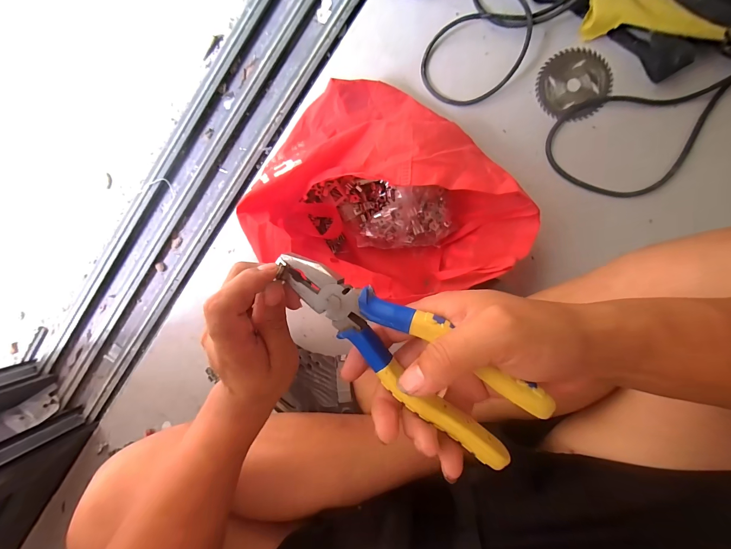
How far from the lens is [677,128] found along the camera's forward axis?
0.430m

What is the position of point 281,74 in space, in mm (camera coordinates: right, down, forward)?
(-143, -341, 523)

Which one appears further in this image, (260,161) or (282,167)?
(260,161)

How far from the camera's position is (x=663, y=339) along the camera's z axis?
0.169 metres

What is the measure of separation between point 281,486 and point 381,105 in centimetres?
51.1

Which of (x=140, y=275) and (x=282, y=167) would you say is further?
(x=140, y=275)

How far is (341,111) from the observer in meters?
0.437

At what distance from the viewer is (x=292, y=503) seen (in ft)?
1.086

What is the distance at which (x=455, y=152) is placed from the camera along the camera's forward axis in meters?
0.404

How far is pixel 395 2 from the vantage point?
479 millimetres

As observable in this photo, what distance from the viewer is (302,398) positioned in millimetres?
429

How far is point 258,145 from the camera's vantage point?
0.523m

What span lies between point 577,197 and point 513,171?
0.319ft

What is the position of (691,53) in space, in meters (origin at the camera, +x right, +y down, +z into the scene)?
(0.403, -0.273, 0.379)

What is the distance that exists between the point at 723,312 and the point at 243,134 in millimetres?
614

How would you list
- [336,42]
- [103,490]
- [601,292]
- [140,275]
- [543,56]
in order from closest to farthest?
1. [601,292]
2. [103,490]
3. [543,56]
4. [336,42]
5. [140,275]

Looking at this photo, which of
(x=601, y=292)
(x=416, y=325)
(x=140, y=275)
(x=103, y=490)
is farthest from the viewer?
(x=140, y=275)

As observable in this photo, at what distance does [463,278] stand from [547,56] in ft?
1.154

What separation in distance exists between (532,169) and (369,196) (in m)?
0.249

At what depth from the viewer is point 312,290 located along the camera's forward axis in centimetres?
21.4

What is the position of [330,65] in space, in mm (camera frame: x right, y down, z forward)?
(-57, -343, 503)

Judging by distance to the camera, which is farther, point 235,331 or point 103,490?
point 103,490

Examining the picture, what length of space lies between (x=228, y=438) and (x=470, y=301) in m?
0.222
